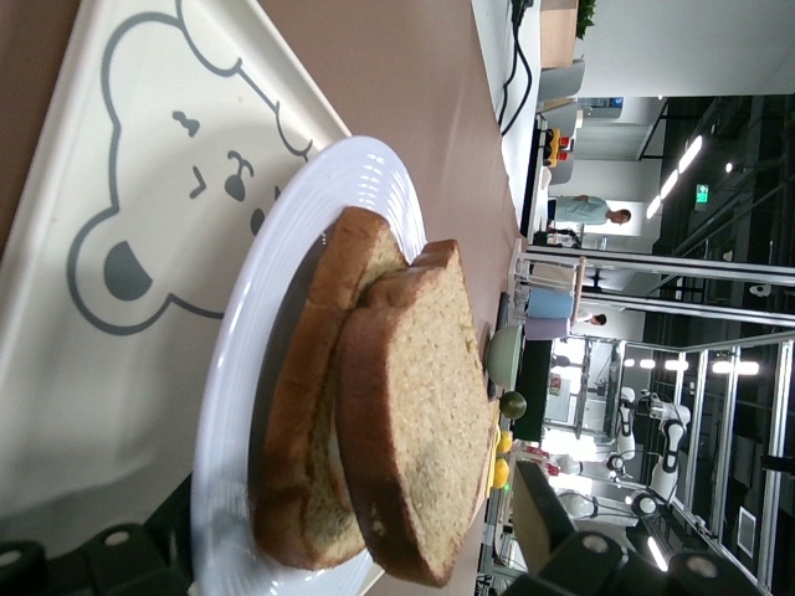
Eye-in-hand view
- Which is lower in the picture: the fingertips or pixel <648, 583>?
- Pixel <648, 583> is lower in the picture.
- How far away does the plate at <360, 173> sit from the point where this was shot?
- I'd estimate 194 mm.
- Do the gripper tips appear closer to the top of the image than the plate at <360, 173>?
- No.
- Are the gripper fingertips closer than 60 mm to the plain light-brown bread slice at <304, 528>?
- yes
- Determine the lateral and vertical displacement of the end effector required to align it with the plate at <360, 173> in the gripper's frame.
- Go 6 mm left and 112 mm up.
